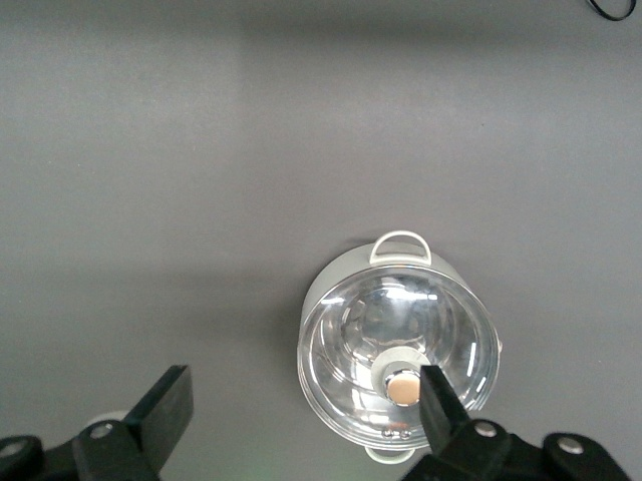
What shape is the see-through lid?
Round and domed
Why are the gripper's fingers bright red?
They aren't red; the gripper's fingers are black.
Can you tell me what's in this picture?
A pale pot with a clear lid sits on a plain grey surface, with two black gripper fingers reaching in from the bottom edge.
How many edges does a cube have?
A cube has twelve edges.
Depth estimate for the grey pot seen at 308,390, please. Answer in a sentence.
As far as I can tell, the grey pot seen at 308,390 is 18.4 inches from the camera.
